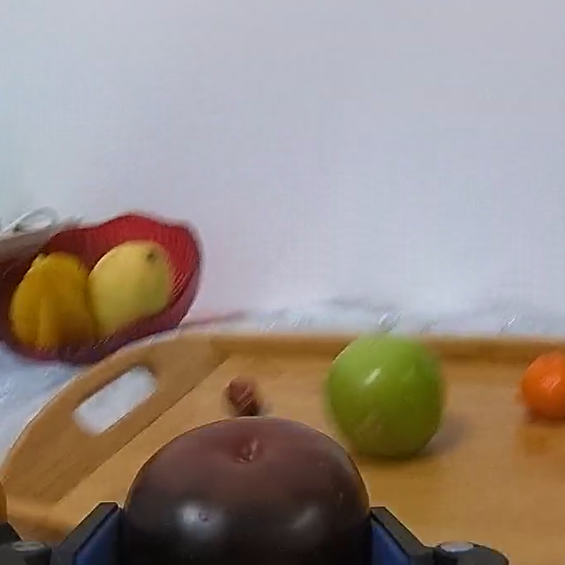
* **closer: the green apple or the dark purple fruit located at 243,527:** the dark purple fruit
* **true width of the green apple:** 5 cm
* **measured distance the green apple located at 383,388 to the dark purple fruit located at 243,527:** 17 cm
